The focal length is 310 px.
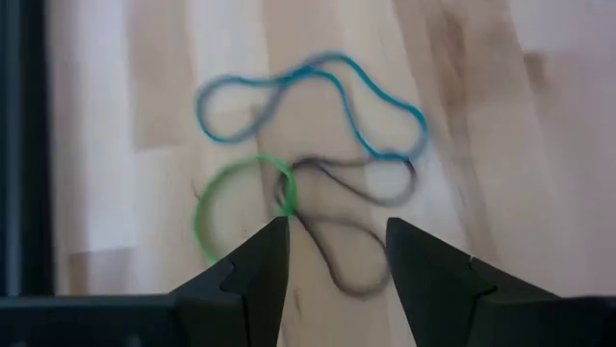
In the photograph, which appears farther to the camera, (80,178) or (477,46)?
(80,178)

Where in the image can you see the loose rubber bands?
(307, 161)

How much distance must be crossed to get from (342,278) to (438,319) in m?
0.089

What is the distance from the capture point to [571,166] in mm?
149

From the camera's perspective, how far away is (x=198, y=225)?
0.171 m

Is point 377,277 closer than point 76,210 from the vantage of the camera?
Yes

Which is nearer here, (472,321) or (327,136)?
(472,321)

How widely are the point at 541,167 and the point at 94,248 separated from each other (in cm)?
24.3

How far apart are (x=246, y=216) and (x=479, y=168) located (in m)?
0.122

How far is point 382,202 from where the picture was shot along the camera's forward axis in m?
0.159

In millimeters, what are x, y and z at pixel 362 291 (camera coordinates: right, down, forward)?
(26, 58, 155)

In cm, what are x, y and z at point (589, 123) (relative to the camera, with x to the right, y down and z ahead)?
(13.6, -2.6, 15.0)

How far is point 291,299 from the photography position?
0.160 metres

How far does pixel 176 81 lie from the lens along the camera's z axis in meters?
0.183

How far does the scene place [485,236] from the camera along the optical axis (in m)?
0.151

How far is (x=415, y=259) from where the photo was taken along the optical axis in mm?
83

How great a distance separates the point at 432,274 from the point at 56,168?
0.714 ft

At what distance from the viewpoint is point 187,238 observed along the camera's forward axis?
0.561 feet
